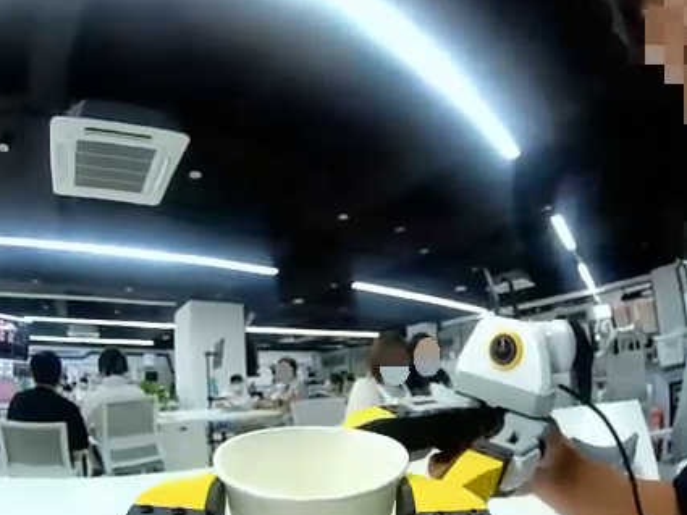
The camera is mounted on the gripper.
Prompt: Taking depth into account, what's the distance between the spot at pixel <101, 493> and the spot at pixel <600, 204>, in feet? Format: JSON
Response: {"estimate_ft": 16}

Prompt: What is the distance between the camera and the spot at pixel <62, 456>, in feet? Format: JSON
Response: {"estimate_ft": 4}

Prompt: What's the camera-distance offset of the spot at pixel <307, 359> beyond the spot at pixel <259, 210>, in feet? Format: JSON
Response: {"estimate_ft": 7}

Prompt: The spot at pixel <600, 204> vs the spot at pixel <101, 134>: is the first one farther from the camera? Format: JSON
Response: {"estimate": true}

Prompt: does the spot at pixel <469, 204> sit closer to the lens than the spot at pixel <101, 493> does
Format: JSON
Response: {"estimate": false}

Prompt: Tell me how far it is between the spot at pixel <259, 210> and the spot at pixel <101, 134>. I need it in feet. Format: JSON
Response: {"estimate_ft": 6}

